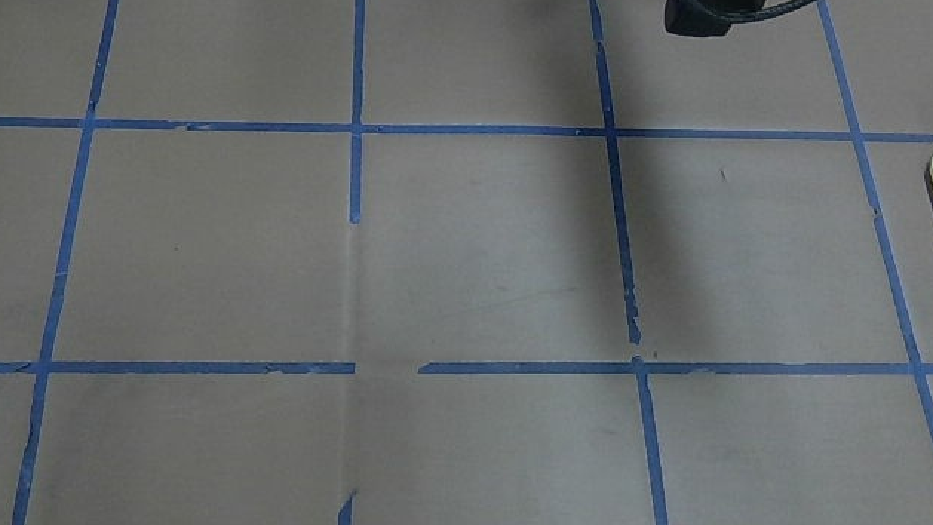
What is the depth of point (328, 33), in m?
1.03
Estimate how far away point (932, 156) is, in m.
0.98
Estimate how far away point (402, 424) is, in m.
0.83
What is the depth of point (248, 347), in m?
0.86
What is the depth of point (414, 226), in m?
0.92
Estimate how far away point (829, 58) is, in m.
1.04
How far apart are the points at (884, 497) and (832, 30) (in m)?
0.47
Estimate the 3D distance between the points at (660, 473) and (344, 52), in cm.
48.9
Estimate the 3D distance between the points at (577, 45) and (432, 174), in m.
0.21
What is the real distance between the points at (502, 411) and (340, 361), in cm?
13.9
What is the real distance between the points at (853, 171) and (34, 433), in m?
0.76
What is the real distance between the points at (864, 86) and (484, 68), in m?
0.38
